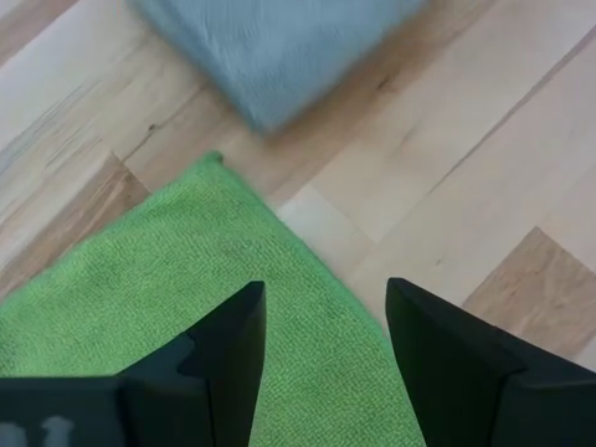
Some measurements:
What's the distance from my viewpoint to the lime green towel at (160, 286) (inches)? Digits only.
7.2

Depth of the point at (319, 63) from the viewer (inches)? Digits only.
7.4

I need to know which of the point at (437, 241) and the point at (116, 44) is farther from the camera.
point at (116, 44)

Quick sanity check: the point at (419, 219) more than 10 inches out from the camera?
no

